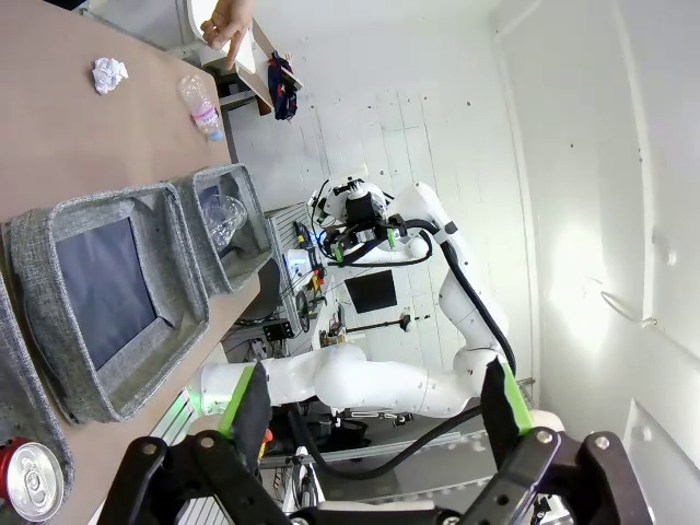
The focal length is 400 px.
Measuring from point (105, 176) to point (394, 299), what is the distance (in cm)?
261.1

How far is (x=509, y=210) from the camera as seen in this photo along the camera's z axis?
10.859 ft

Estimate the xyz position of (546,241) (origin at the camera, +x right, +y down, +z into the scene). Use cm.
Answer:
(159.8, -23.0, 302.0)

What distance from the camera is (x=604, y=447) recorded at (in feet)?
0.269

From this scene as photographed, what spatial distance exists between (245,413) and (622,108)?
7.532 feet

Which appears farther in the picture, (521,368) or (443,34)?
(521,368)

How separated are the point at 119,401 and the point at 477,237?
3345 mm

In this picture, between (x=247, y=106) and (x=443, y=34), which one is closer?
(x=443, y=34)

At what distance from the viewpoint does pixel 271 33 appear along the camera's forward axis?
296.1 centimetres

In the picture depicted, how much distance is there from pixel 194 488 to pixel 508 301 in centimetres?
375.0

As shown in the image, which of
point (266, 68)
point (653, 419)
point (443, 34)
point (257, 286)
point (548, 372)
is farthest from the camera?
point (548, 372)

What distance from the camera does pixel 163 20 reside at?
1068 mm

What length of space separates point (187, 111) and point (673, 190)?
199.8 cm

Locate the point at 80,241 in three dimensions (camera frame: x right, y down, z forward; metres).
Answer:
(-0.325, -0.033, 0.396)

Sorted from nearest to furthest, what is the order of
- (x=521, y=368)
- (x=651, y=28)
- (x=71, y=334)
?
(x=71, y=334), (x=651, y=28), (x=521, y=368)

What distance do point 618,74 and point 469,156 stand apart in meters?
1.708

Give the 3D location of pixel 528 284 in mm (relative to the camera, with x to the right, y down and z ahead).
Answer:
(1637, 148, 3458)

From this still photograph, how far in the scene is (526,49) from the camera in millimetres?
2483

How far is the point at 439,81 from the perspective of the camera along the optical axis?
309.8 centimetres

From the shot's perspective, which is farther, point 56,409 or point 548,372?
point 548,372

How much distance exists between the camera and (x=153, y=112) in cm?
61.2

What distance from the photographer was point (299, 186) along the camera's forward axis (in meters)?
3.424

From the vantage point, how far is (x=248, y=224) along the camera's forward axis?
2.905 ft
